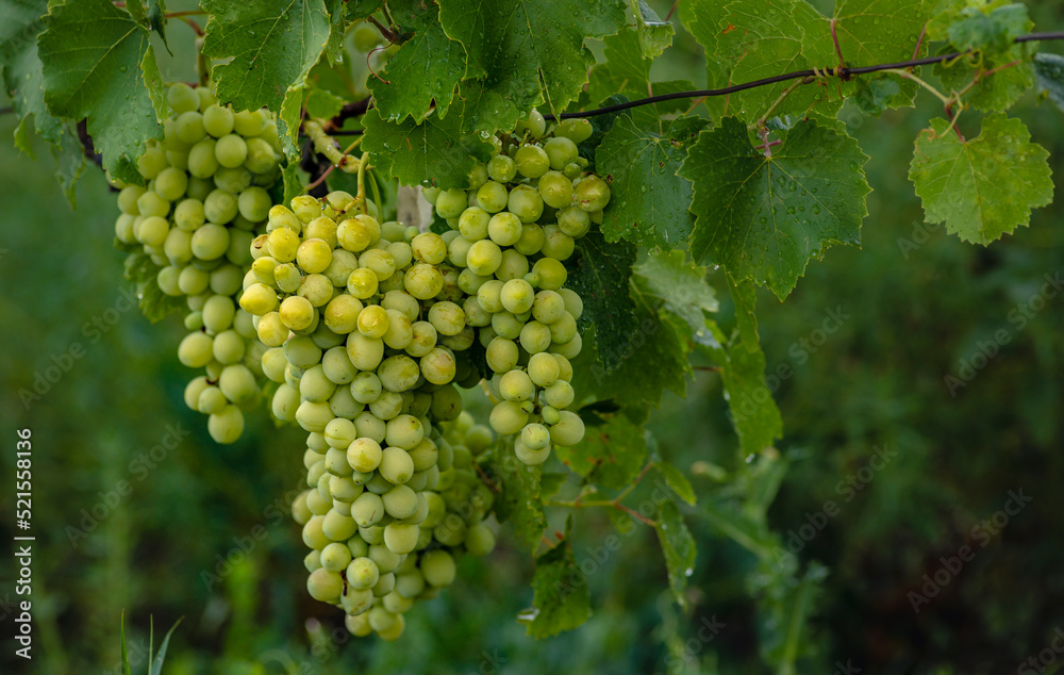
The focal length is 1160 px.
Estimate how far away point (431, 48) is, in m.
0.544
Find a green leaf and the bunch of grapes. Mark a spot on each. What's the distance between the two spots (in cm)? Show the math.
Green leaf: pixel (774, 200), depth ~ 58.1 cm
Bunch of grapes: pixel (371, 402), depth ~ 56.4 cm
Difference in the image plane ~ 22.2 cm
Depth difference = 58.1 - 56.4 = 1.7 cm
Distance = sqrt(difference in the image plane**2 + depth difference**2) = sqrt(22.2**2 + 1.7**2) = 22.3 cm
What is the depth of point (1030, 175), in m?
0.560
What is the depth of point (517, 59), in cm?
53.8
